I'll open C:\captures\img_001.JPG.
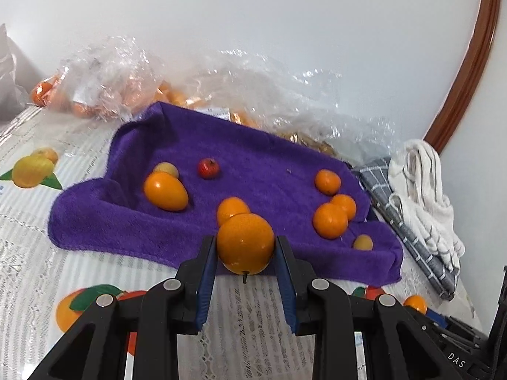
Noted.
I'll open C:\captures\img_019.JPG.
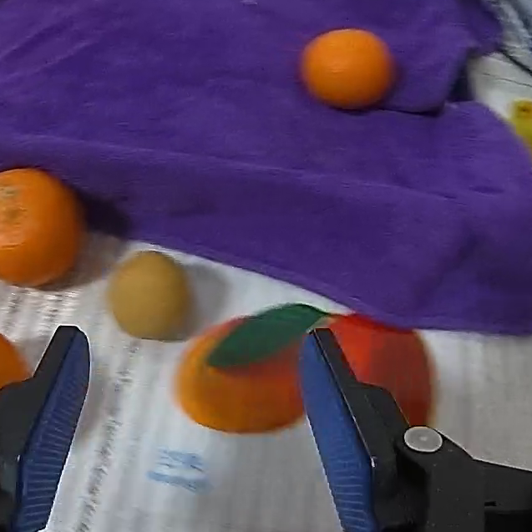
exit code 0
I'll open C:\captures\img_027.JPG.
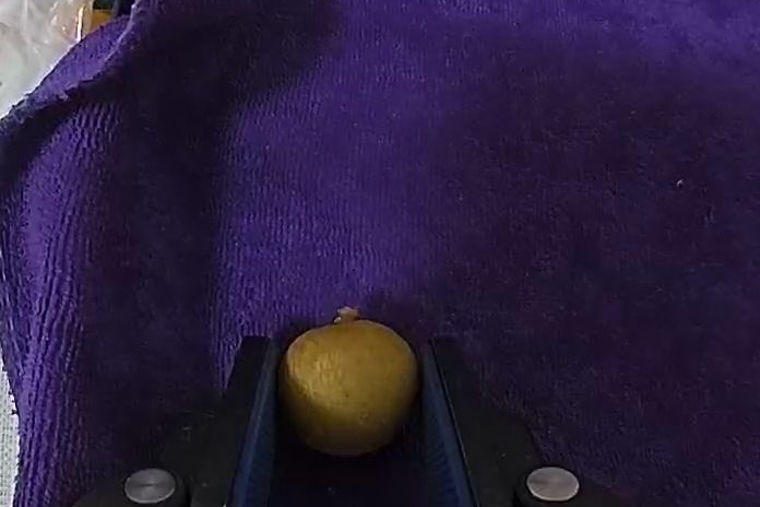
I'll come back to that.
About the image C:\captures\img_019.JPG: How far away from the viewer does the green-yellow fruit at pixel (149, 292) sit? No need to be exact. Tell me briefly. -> Estimated at 0.15 m.
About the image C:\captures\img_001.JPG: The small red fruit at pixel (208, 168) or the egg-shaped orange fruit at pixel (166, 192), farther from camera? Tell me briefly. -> the small red fruit
